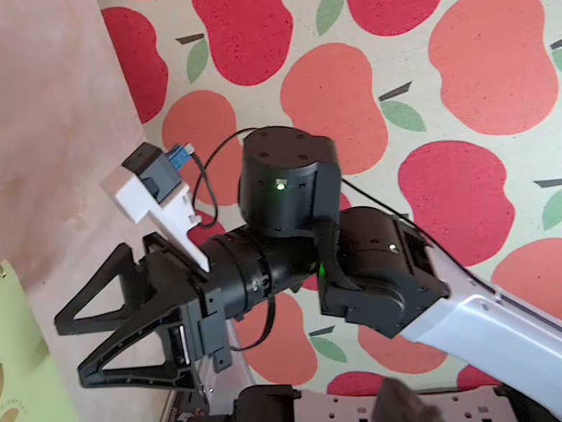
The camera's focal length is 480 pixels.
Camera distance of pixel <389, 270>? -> Roughly 37.3 centimeters.
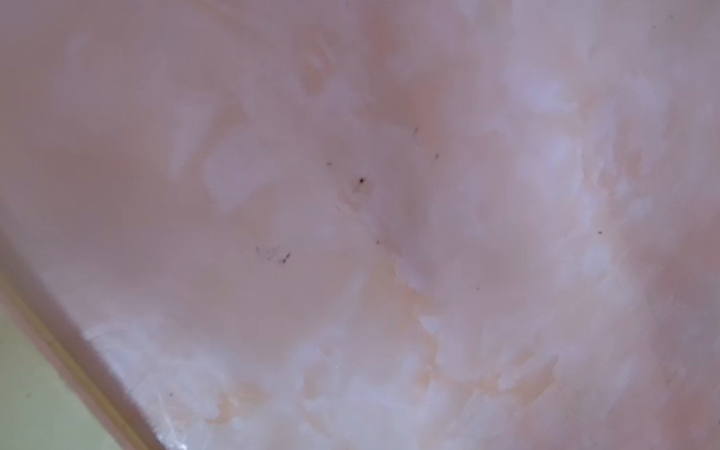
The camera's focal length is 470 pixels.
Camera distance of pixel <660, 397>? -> Roughly 23.2 centimeters.
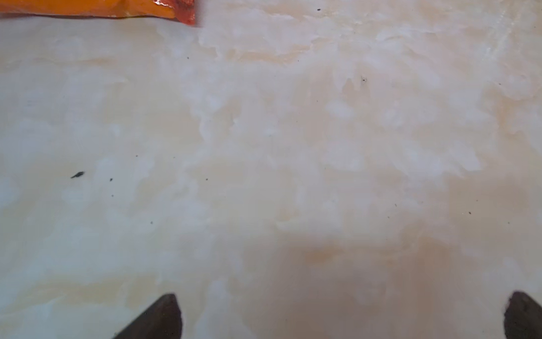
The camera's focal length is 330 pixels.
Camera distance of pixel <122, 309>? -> Roughly 16.2 centimeters.
